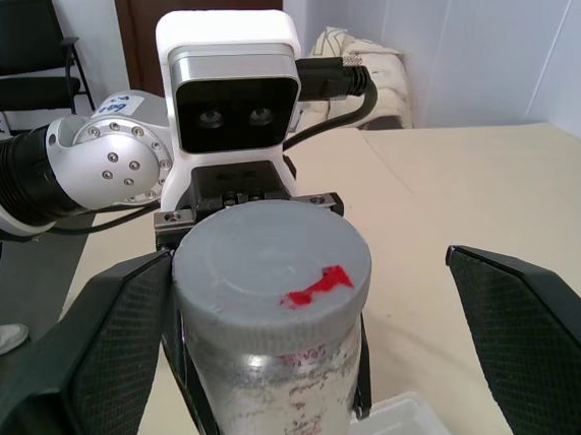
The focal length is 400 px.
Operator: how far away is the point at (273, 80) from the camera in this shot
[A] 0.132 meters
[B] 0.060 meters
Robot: A
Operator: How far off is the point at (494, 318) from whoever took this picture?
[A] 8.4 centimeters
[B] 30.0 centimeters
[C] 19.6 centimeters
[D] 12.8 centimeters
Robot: A
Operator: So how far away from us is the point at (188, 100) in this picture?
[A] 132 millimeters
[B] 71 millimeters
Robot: A
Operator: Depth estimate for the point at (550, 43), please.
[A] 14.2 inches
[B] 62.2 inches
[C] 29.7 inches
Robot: C
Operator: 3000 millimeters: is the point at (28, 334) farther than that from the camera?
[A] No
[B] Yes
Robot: A
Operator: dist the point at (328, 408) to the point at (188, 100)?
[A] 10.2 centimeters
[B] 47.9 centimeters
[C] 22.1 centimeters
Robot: A
